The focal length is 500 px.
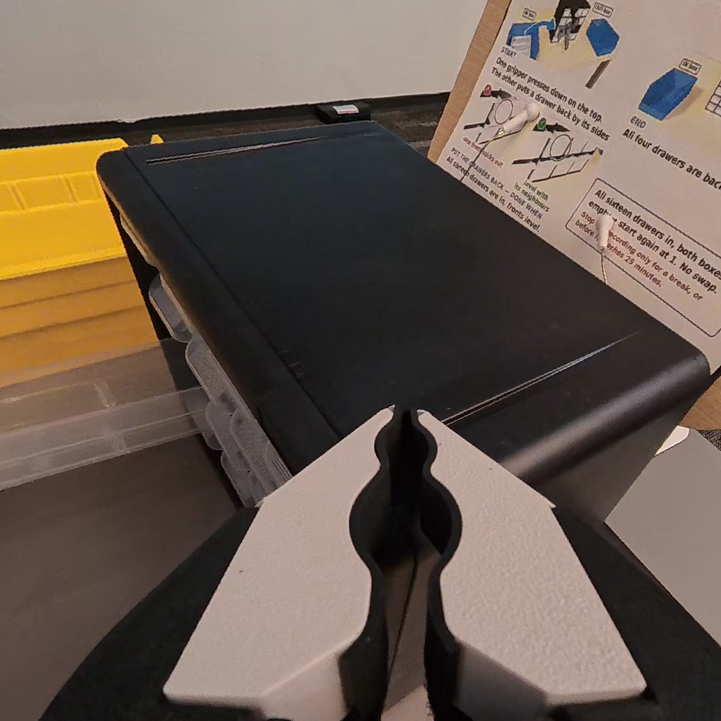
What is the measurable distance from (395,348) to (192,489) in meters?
0.27

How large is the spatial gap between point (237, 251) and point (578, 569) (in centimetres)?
18.7

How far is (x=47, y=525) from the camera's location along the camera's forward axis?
0.36 metres

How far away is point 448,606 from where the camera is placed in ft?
0.23

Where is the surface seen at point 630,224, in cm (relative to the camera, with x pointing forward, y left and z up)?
(31.3, -16.7, 7.9)

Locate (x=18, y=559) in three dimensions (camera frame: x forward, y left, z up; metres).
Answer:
(0.341, 0.225, -0.136)

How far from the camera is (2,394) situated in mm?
308

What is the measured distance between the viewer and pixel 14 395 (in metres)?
0.31

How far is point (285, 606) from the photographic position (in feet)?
0.24

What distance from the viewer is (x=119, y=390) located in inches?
12.44

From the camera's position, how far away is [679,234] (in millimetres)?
289

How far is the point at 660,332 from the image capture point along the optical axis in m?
0.20

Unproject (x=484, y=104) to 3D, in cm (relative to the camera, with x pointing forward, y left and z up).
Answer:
(41.9, -9.8, 18.6)

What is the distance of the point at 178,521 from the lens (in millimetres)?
363
